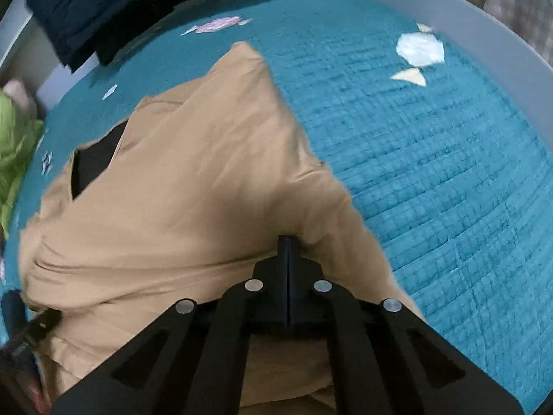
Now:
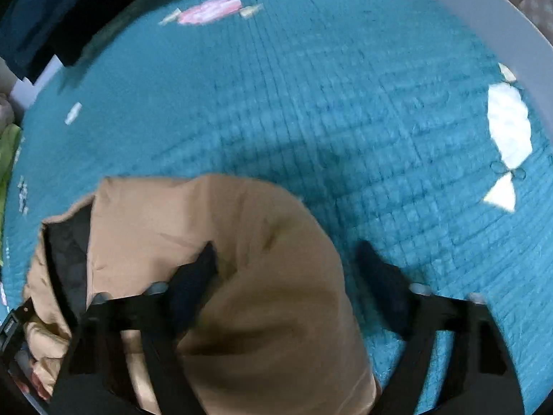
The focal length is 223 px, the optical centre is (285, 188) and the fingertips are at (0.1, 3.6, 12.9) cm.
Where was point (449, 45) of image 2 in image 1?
[373, 19]
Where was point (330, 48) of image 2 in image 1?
[290, 32]
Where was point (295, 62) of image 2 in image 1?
[269, 40]
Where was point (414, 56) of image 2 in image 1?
[344, 27]
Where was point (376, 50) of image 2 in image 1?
[319, 28]
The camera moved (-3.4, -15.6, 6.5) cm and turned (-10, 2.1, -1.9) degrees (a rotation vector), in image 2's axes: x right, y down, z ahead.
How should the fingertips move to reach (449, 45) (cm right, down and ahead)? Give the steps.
In image 1: (373, 19)
Lens distortion: too large to triangulate
Depth by eye: about 15.3 cm
Right of the camera: about 17.8 cm
Down from the camera: about -15.4 cm
Offset = (right, down, depth) - fingertips = (17.8, -15.4, 15.3) - (0.1, 3.6, 12.9) = (17.7, -19.0, 2.4) cm
Is that point where the fingertips would close? no
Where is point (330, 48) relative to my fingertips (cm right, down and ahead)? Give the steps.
In image 1: (290, 32)
Lens distortion: too large to triangulate
Depth by eye: about 16.6 cm
Right of the camera: about 4.0 cm
Down from the camera: about -12.3 cm
Offset = (right, down, depth) - fingertips = (4.0, -12.3, 16.6) - (0.1, 3.6, 12.9) = (3.9, -15.9, 3.7) cm
Is that point where the fingertips would close? no
